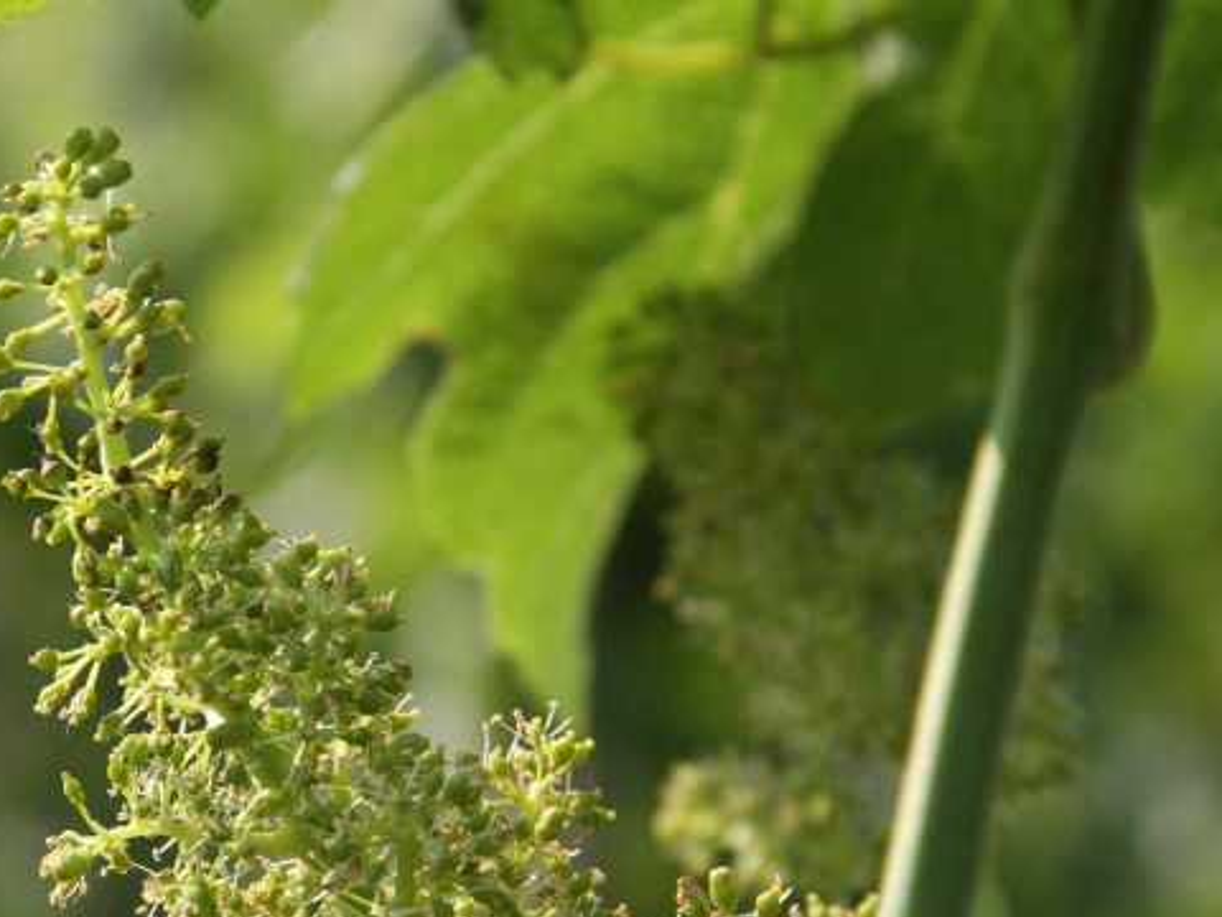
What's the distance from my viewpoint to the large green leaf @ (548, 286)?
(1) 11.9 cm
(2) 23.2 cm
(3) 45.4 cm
(3) 45.4 cm
